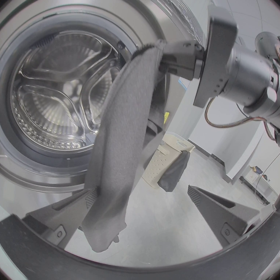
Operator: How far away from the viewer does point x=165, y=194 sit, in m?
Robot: 0.645
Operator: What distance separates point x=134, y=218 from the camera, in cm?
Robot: 41.7
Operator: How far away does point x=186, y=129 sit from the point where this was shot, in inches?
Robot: 76.9
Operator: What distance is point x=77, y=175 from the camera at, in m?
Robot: 0.212
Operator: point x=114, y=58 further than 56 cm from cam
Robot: no
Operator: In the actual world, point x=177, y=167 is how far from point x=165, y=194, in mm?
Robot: 285
